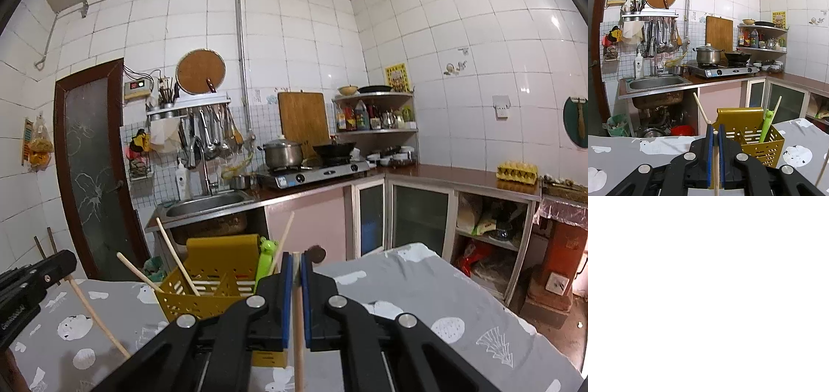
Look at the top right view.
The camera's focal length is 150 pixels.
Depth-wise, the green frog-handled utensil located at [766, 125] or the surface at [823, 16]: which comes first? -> The green frog-handled utensil located at [766, 125]
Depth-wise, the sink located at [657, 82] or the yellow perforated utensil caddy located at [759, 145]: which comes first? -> The yellow perforated utensil caddy
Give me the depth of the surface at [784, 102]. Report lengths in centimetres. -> 145.3 centimetres
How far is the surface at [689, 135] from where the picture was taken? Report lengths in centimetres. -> 134.8 centimetres
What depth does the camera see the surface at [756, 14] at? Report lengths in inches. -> 78.8 inches
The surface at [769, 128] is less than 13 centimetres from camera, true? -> No
